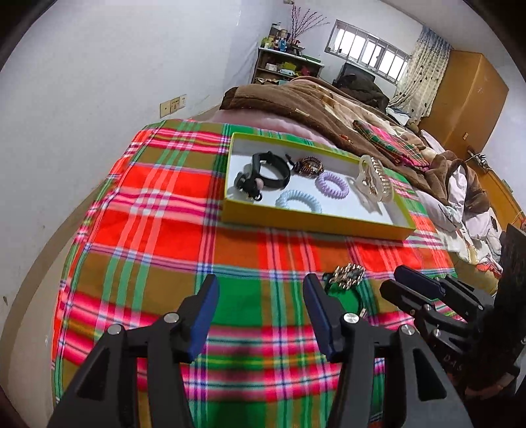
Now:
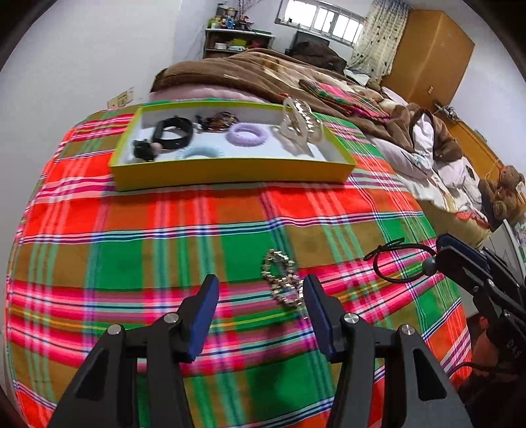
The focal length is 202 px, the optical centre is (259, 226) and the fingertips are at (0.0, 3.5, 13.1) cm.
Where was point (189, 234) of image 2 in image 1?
[300, 280]
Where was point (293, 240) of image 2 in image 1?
[374, 291]
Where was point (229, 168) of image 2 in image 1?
[328, 222]
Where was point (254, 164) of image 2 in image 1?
[346, 222]
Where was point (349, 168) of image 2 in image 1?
[410, 231]
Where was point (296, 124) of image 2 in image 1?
[370, 180]
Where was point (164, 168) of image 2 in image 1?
[277, 213]
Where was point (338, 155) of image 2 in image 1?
[401, 217]
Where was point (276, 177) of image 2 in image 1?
[359, 233]
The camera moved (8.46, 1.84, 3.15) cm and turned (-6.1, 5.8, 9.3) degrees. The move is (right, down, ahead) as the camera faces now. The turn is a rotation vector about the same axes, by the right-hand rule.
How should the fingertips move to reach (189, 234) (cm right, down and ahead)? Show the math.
In image 1: (300, 280)
Lens distortion: small
Without the rotation = (300, 280) rotated by (6.1, -5.8, -9.3) degrees = (285, 252)
Parallax in x = 285 - 189 = 96 px
Pixels from centre = 285 - 259 = 26 px
Depth = (focal length * move right - pixels from centre * move ahead) / parallax = (202 * 8.46 - 26 * 3.15) / 96 = (1708.92 - 81.9) / 96 = 1627.02 / 96 = 16.9 cm
Right of the camera: about -6.2 cm
Down from the camera: about 0.7 cm
Offset = (right, down, depth) - fingertips = (-6.2, 0.7, 16.9) - (0.0, 3.5, 13.1) = (-6.2, -2.8, 3.8) cm
Between the fingers? no
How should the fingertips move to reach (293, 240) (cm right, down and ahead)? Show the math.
In image 1: (374, 291)
Lens distortion: too large to triangulate
Estimated depth: about 17.5 cm
Right of the camera = (x - centre x) * depth / focal length = (293 - 259) * 17.5 / 202 = 2.9 cm
Down from the camera = (y - centre y) * depth / focal length = (240 - 226) * 17.5 / 202 = 1.2 cm
Offset = (right, down, depth) - fingertips = (2.9, 1.2, 17.5) - (0.0, 3.5, 13.1) = (2.9, -2.3, 4.4) cm
Between the fingers? no
